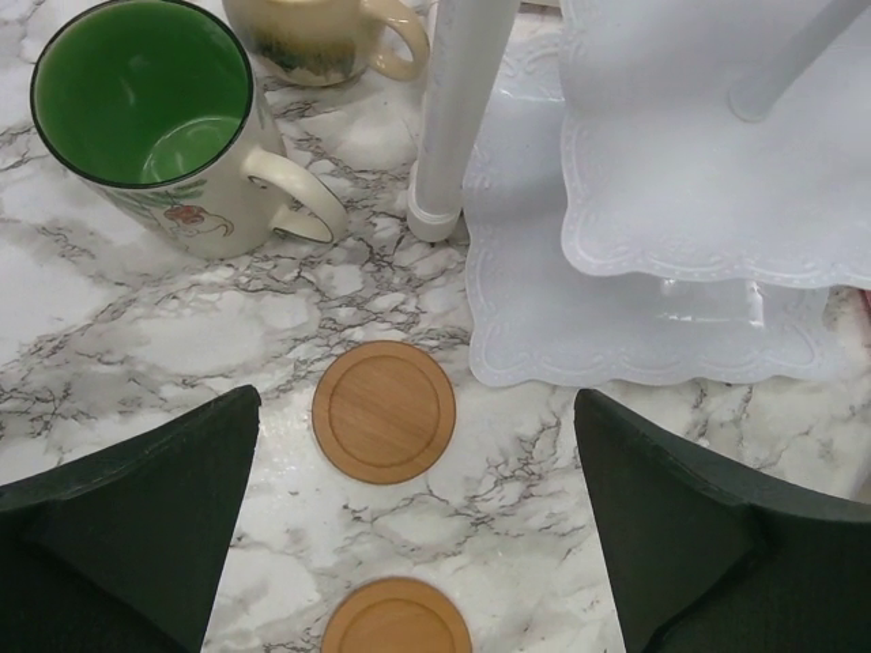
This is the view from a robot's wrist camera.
<question>Put a dot at the midpoint of the green-lined mug @ x=150, y=105 and the beige mug @ x=309, y=41: is the beige mug @ x=309, y=41 to the dot's right or left?</question>
<answer>right</answer>
<question>Viewing this photo the right way up, on which side of the green-lined mug @ x=150, y=105 does the beige mug @ x=309, y=41 appear: right or left?</question>
<answer>right</answer>
